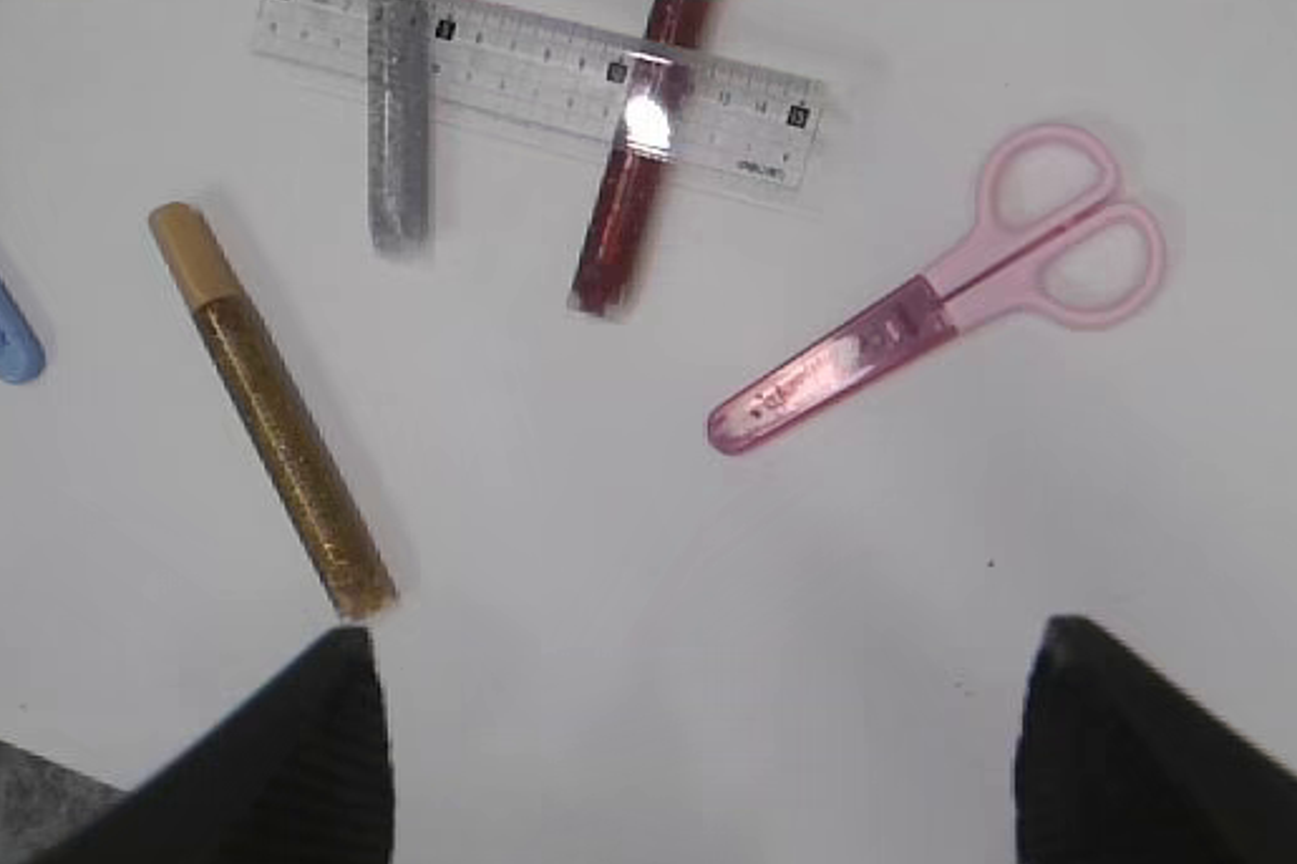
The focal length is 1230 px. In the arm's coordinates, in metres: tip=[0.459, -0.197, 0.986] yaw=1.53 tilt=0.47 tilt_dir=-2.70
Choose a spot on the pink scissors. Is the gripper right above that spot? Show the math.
Pink scissors: at (991, 275)
Where the gripper would land: (858, 486)
Offset right in the picture ≈ 0.033 m
Offset up in the picture ≈ 0.053 m
Picture right, in the arm's axes = (cos(yaw), sin(yaw)) = (cos(1.53), sin(1.53)) = (0.041, 0.999)
Picture up, in the arm's axes = (-sin(yaw), cos(yaw)) = (-0.999, 0.041)
Move = offset right × picture right + offset up × picture up = 0.033 × (0.041, 0.999) + 0.053 × (-0.999, 0.041) = (-0.052, 0.035) m
Goal = tip + move = (0.459, -0.197) + (-0.052, 0.035) = (0.407, -0.162) m
Length of the move = √((-0.052)² + 0.035²) = 0.063 m
Lined up (within 0.02 m)? 0.063 ≥ 0.02, so no
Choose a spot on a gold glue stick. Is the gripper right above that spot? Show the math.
Gold glue stick: at (303, 469)
Where the gripper would land: (858, 486)
Offset right in the picture ≈ -0.150 m
Offset up in the picture ≈ 0.003 m
Picture right, in the arm's axes = (cos(yaw), sin(yaw)) = (cos(1.53), sin(1.53)) = (0.041, 0.999)
Picture up, in the arm's axes = (-sin(yaw), cos(yaw)) = (-0.999, 0.041)
Move = offset right × picture right + offset up × picture up = -0.150 × (0.041, 0.999) + 0.003 × (-0.999, 0.041) = (-0.009, -0.150) m
Goal = tip + move = (0.459, -0.197) + (-0.009, -0.150) = (0.450, -0.347) m
Length of the move = √((-0.009)² + (-0.150)²) = 0.150 m
Lined up (within 0.02 m)? 0.150 ≥ 0.02, so no
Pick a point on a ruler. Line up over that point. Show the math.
Ruler: at (509, 66)
Where the gripper would land: (858, 486)
Offset right in the picture ≈ -0.093 m
Offset up in the picture ≈ 0.111 m
Picture right, in the arm's axes = (cos(yaw), sin(yaw)) = (cos(1.53), sin(1.53)) = (0.041, 0.999)
Picture up, in the arm's axes = (-sin(yaw), cos(yaw)) = (-0.999, 0.041)
Move = offset right × picture right + offset up × picture up = -0.093 × (0.041, 0.999) + 0.111 × (-0.999, 0.041) = (-0.115, -0.088) m
Goal = tip + move = (0.459, -0.197) + (-0.115, -0.088) = (0.344, -0.285) m
Length of the move = √((-0.115)² + (-0.088)²) = 0.145 m
Already lined up (within 0.02 m)? 0.145 ≥ 0.02, so no
